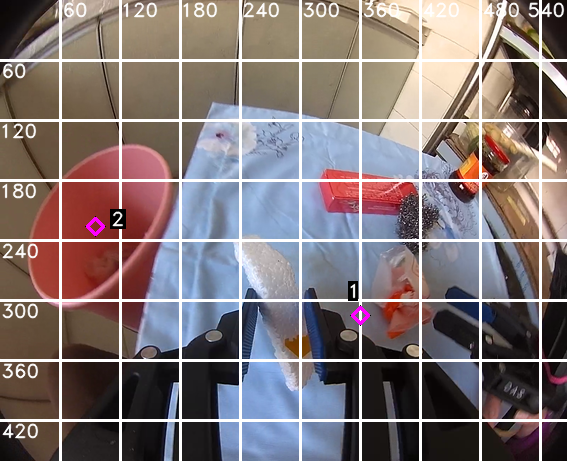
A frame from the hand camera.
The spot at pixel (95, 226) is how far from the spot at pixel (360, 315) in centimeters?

distance from the spot at pixel (360, 315) to the spot at pixel (95, 226) is roughly 39.9 centimetres

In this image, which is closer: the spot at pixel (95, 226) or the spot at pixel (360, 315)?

For the spot at pixel (95, 226) versus the spot at pixel (360, 315), closer to the camera is the spot at pixel (360, 315).

